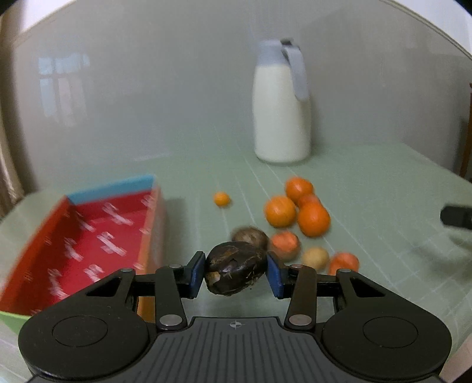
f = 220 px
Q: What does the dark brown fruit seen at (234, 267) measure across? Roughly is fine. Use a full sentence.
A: To fit around the dark brown fruit seen at (234, 267), the fingers should spread 4cm.
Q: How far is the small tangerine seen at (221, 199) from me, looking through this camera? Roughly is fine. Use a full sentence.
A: The camera is separated from the small tangerine seen at (221, 199) by 32cm.
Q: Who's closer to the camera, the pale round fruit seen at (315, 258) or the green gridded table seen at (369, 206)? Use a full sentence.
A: From the camera's viewpoint, the closer of the pale round fruit seen at (315, 258) and the green gridded table seen at (369, 206) is the pale round fruit.
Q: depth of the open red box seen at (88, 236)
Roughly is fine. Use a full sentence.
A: In camera coordinates, the open red box seen at (88, 236) has a depth of 28cm.
